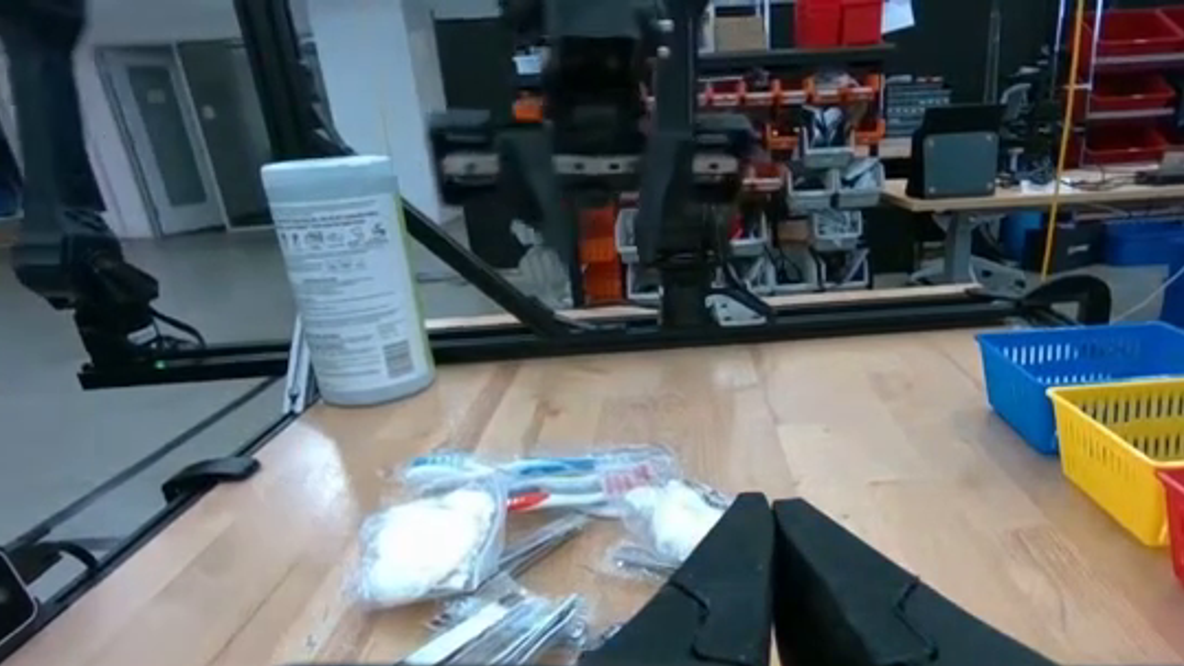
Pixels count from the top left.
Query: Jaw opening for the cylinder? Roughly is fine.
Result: about 100 millimetres
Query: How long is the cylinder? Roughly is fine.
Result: about 210 millimetres
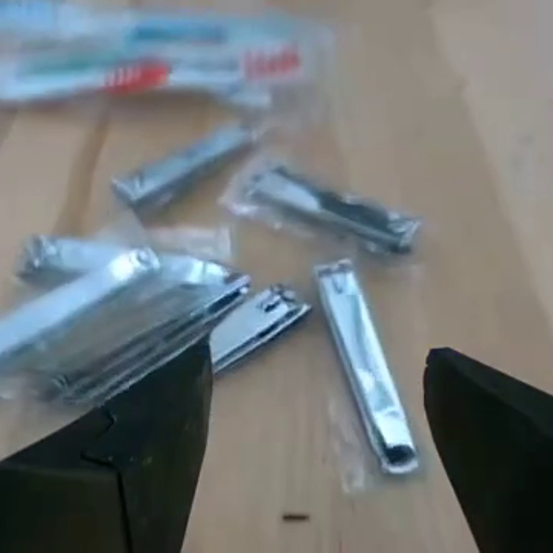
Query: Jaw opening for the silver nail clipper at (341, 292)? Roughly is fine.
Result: about 14 millimetres
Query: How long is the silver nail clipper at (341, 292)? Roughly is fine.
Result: about 78 millimetres
